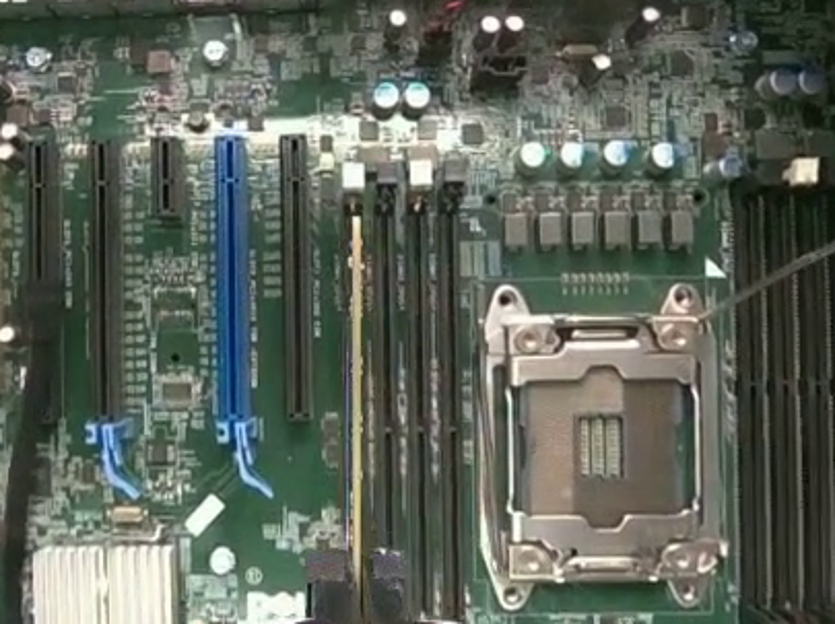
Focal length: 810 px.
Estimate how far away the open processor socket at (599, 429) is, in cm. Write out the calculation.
Real size ~ 8.4 cm
Endpoints: (598, 317), (601, 582)
Size in the image = sqrt((601 - 598)**2 + (582 - 317)**2) = 265 px
Distance from the camera = focal length * real size / size in the image = 810 * 8.4 / 265 = 25.7 cm
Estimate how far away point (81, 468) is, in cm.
26.7
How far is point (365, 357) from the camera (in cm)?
26.2
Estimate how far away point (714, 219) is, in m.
0.262
